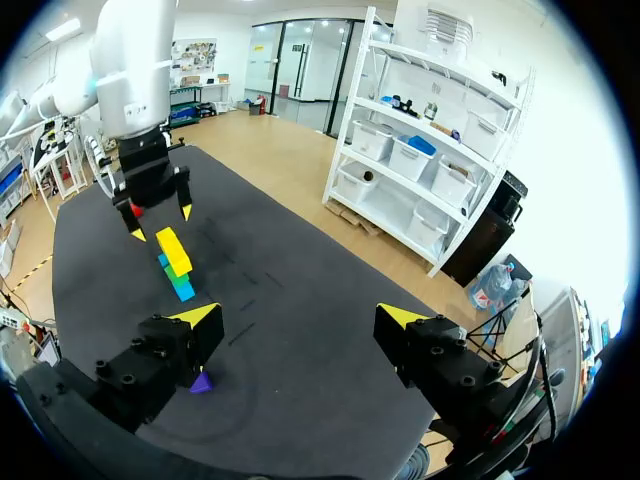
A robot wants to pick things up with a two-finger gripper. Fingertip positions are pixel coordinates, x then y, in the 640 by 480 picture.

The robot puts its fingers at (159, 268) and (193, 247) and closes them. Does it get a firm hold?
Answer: Yes

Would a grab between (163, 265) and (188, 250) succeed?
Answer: Yes

